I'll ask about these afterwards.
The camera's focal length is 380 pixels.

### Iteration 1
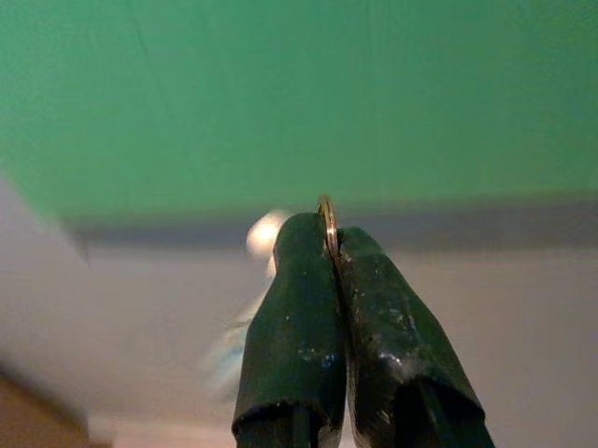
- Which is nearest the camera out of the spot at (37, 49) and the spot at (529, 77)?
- the spot at (529, 77)
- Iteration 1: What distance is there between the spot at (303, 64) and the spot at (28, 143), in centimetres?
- about 23.4 centimeters

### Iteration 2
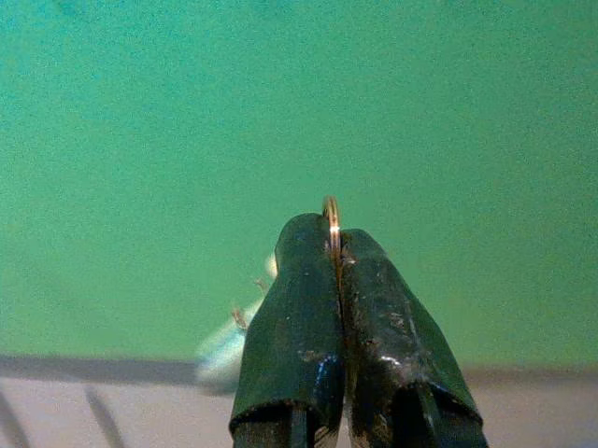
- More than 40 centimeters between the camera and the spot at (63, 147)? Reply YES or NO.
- NO
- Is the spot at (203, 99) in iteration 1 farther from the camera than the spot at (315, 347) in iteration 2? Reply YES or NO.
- YES
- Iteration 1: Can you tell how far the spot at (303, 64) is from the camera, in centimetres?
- about 22.6 centimeters

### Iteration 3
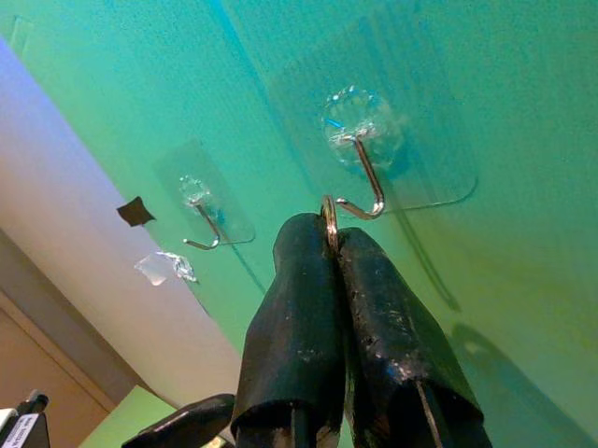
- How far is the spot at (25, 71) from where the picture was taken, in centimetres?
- about 24.1 centimeters
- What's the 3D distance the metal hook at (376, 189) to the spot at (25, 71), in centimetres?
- about 24.8 centimeters

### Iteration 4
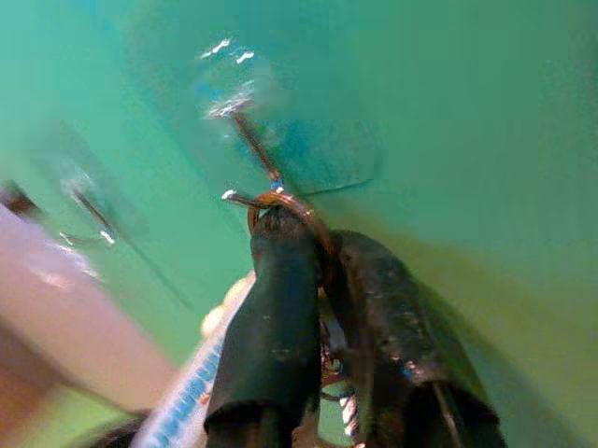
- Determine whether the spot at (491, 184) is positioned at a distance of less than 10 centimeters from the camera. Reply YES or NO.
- YES
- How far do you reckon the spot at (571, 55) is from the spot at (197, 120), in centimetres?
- about 8.5 centimeters
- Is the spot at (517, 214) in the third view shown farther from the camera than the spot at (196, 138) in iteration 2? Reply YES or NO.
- NO
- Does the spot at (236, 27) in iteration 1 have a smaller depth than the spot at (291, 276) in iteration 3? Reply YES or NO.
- NO
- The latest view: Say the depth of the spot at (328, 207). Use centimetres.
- about 10.2 centimeters
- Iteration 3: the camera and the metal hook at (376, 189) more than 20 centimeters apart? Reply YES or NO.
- NO
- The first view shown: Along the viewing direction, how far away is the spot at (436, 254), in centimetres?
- about 34.0 centimeters
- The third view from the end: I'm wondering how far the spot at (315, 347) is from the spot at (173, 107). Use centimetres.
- about 19.6 centimeters
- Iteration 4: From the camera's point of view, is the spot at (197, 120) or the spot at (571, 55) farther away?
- the spot at (197, 120)
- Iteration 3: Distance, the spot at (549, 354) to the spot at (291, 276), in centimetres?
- about 10.8 centimeters
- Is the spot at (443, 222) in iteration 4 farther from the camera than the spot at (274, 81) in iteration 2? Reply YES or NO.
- NO
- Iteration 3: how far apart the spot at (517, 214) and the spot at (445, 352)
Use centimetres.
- about 5.9 centimeters
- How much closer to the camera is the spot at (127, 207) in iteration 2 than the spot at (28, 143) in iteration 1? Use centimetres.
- 5.0 centimeters
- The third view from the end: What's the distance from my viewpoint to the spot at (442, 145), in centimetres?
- about 23.3 centimeters
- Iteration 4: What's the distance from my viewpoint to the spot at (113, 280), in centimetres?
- about 23.0 centimeters
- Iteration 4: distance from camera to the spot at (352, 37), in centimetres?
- about 7.3 centimeters
